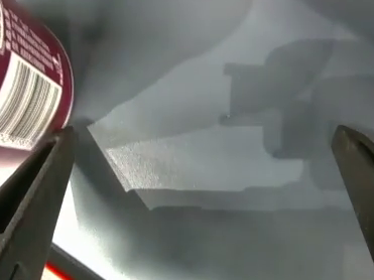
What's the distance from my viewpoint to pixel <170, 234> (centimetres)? 13.8
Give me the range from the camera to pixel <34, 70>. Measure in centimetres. 10.5
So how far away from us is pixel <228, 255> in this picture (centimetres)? 13.6
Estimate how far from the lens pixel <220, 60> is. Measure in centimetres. 13.6
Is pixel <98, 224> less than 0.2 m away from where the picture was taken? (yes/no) yes
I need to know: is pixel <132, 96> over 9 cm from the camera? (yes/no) yes
